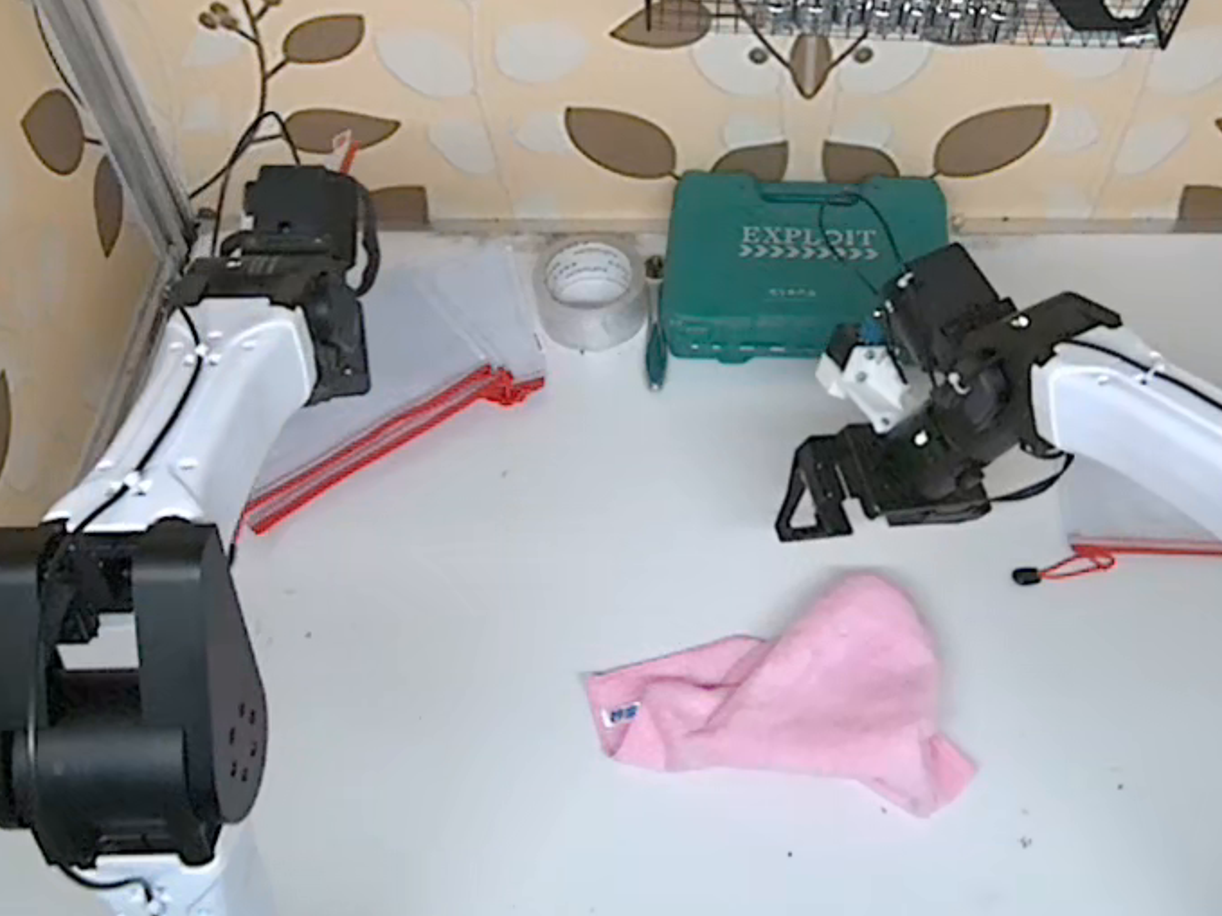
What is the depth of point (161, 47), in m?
1.113
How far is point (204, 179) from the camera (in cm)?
123.7
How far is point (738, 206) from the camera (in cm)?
118.6
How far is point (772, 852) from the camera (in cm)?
87.4
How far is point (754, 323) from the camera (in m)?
1.092
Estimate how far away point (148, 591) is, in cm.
49.4
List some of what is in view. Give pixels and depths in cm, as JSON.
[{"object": "clear tape roll", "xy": [591, 294], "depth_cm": 116.8}]
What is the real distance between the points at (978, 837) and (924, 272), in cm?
39.3
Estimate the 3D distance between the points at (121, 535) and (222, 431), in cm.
7.7
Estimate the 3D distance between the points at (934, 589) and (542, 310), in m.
0.409
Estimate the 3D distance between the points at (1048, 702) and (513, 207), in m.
0.659
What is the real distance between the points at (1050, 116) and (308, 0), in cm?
63.9
